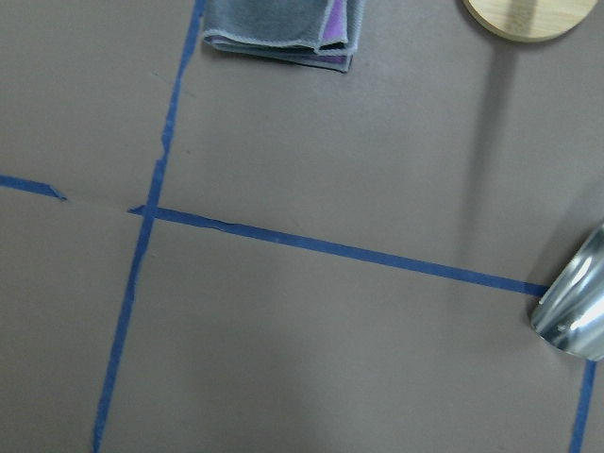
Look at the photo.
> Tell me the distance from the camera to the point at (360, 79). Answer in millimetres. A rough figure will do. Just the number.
384
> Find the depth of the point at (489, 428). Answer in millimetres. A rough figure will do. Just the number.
374
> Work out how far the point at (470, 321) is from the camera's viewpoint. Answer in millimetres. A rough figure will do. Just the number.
377
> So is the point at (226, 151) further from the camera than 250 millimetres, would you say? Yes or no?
Yes
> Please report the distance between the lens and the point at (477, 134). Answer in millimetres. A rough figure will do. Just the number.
383
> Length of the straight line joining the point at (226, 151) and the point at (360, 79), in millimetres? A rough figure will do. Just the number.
133
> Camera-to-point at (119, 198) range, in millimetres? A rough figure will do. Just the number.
379
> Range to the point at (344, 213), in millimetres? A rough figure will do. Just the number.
380
